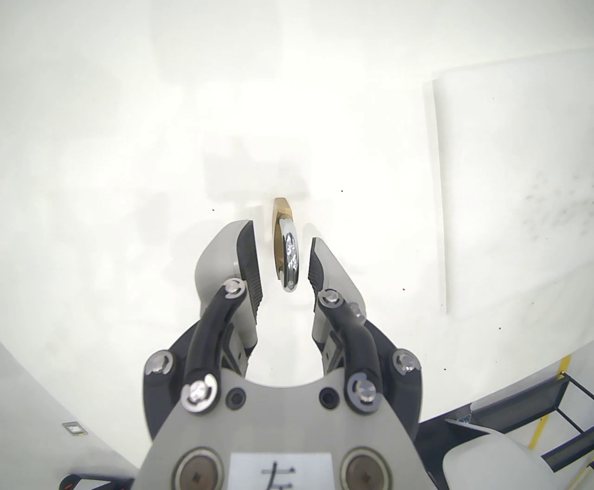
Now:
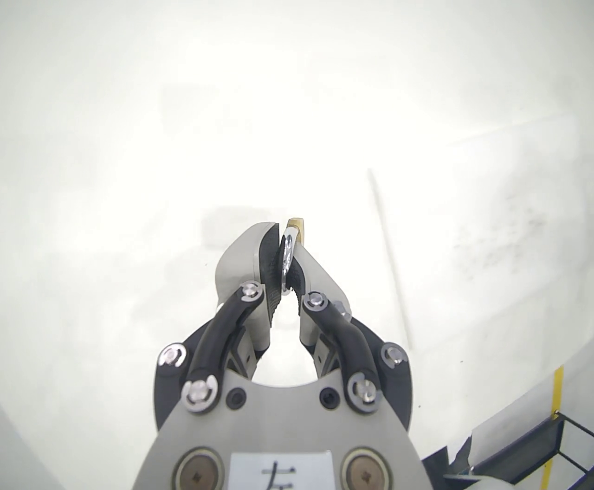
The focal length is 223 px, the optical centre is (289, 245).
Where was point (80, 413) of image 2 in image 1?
[93, 367]
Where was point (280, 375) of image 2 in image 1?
[300, 336]
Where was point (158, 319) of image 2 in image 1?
[160, 276]
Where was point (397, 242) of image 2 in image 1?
[458, 188]
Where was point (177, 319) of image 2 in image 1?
[182, 275]
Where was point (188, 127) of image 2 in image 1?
[174, 13]
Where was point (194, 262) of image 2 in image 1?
[195, 209]
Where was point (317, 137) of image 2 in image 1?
[363, 25]
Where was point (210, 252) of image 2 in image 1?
[215, 196]
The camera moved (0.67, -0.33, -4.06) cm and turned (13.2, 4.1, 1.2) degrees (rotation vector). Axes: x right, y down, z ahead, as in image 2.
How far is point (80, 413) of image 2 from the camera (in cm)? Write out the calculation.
In image 1: (93, 367)
Lens distortion: too large to triangulate
Estimated depth ≈ 18.2 cm
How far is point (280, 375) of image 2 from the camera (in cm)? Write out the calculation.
In image 1: (300, 336)
Lens distortion: small
With the camera's turn undone = (300, 336) rotated by (-13.2, -4.1, -1.2) degrees = (287, 403)
Shift in y = 403 − 375 = 28 px
Pixels from centre = 403 − 245 = 158 px
Depth = (focal length × move down − pixels from centre × move ahead) ÷ shift = (223 × (-0.33) − 158 × (-4.06)) ÷ 28 = (-73.59 − (-641.48)) ÷ 28 = 567.89 ÷ 28 = 20.3 cm
